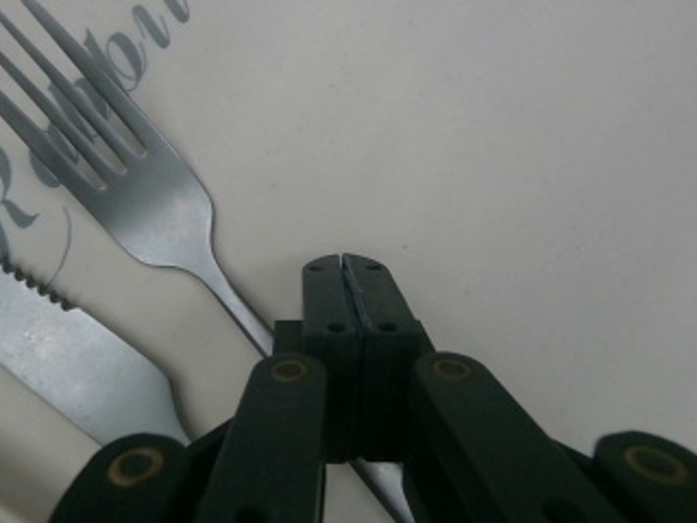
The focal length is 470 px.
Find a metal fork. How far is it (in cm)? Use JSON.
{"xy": [151, 203], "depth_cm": 11.0}
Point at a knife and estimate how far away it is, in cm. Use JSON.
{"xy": [99, 382], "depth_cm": 10.7}
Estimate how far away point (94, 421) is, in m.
0.107
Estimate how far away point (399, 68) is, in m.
0.116
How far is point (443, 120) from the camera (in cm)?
11.6
